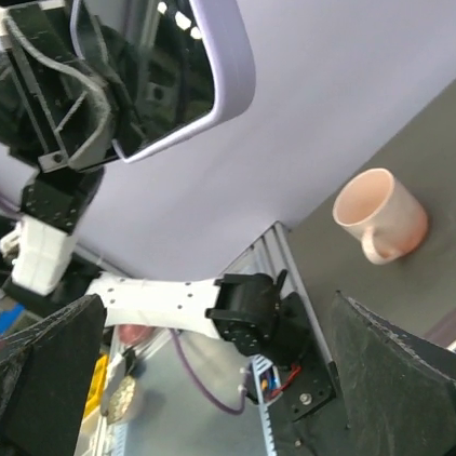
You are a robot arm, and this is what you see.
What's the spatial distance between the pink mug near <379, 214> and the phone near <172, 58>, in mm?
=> About 420mm
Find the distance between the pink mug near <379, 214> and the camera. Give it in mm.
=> About 492mm
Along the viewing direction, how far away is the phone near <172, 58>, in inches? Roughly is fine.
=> About 5in
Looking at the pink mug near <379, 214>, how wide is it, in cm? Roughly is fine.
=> About 12cm
